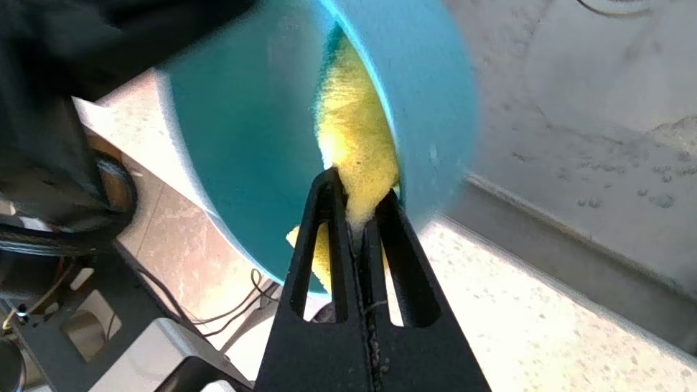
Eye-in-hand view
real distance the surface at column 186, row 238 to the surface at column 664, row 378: 150 cm
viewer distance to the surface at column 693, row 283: 47 cm
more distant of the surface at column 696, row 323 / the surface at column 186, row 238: the surface at column 186, row 238
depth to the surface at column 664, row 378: 30 cm
